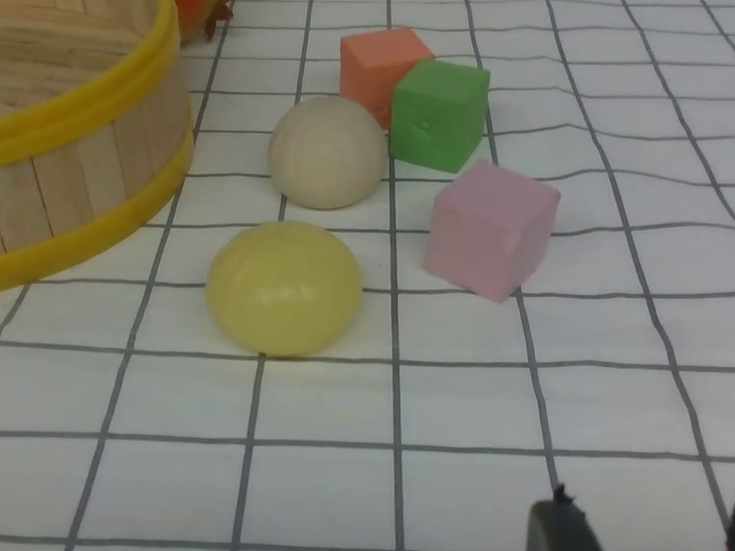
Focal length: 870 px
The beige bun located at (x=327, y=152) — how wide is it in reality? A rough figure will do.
about 5cm
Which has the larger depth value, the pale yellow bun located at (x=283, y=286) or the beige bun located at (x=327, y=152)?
the beige bun
